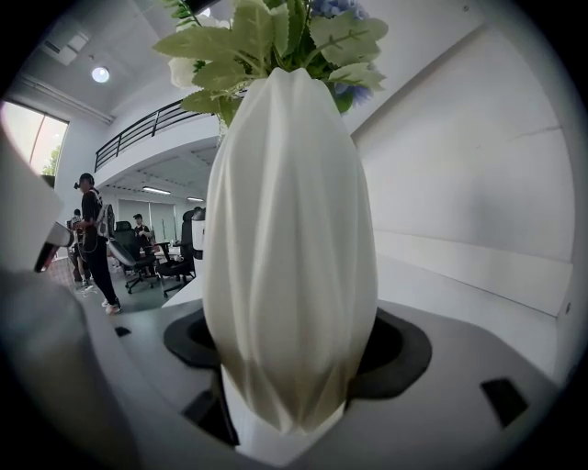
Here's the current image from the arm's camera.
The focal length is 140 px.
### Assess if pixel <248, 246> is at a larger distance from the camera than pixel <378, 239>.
No.

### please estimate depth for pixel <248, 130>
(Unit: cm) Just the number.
6

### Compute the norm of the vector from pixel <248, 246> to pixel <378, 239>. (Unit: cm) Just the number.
76

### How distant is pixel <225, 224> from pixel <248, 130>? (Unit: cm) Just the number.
5

